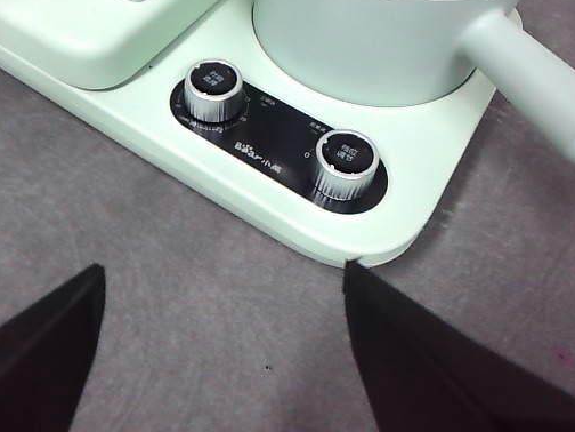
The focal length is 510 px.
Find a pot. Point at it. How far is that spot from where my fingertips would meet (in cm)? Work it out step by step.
Where the fingertips would meet: at (227, 279), depth ≈ 12.3 cm
Pot: at (367, 38), depth ≈ 27.1 cm
Forward = object depth − fingertip depth = 27.1 − 12.3 = 14.8 cm
Right of the fingertips ≈ 7.5 cm
Down from the fingertips ≈ -9.1 cm
Distance = √(forward² + right² + down²) = √(14.8² + 7.5² + (-9.1)²) = 18.9 cm
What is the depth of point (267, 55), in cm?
33.1
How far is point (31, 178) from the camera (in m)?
0.332
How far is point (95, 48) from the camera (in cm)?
28.5
